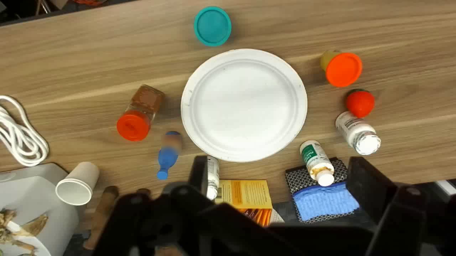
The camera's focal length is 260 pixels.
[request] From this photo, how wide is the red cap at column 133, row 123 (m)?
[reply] Somewhere near 0.042 metres.
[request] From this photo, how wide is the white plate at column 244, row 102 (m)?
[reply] Somewhere near 0.216 metres.
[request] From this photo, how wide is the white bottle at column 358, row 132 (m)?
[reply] Somewhere near 0.044 metres.
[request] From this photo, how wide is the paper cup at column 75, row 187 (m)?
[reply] Somewhere near 0.057 metres.
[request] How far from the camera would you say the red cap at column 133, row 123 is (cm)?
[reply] The camera is 36.0 centimetres from the red cap at column 133, row 123.
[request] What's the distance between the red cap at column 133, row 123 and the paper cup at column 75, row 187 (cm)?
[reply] I get 23.5 centimetres.
